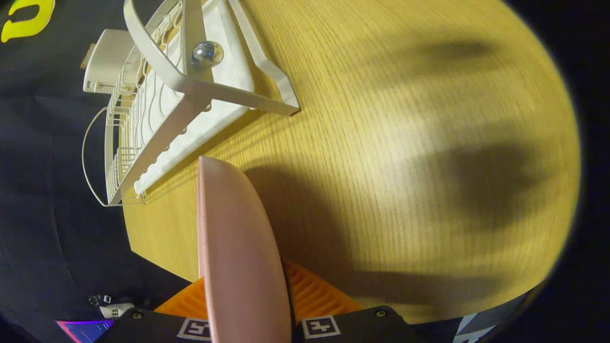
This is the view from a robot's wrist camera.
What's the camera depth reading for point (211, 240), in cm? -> 7.6
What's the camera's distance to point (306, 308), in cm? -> 8.0
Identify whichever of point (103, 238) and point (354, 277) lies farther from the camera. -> point (103, 238)
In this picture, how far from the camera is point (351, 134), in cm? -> 13.3
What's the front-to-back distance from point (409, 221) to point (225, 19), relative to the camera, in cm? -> 6.7
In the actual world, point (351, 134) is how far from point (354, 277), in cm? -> 10.2
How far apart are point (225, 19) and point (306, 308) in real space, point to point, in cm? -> 29.1
